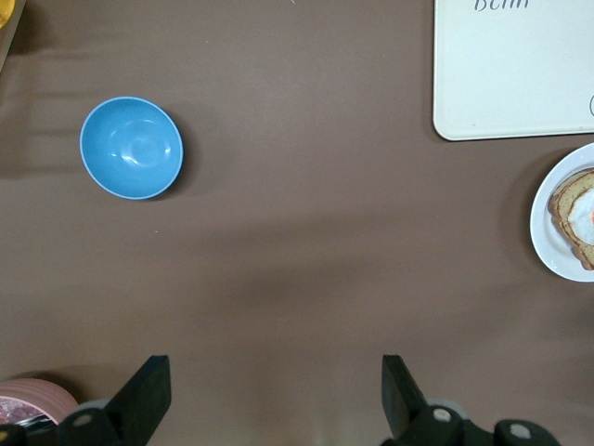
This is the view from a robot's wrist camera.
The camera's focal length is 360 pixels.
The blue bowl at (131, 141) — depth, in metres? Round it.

0.52 metres

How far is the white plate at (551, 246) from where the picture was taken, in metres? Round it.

0.58 metres

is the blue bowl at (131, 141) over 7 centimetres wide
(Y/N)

Y

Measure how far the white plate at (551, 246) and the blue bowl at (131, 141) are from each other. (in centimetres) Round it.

67 centimetres

